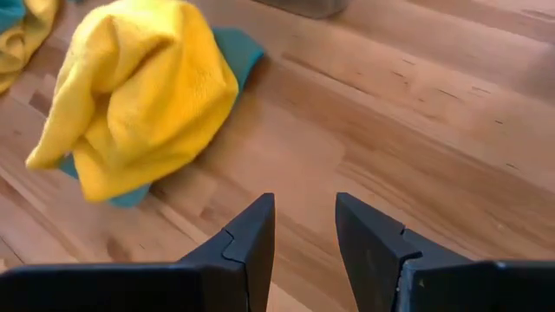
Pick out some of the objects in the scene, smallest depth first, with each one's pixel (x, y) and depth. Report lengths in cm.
- yellow cloth: [143, 87], 20.2 cm
- teal cloth: [241, 52], 25.8 cm
- yellow cloth: [17, 43], 34.6 cm

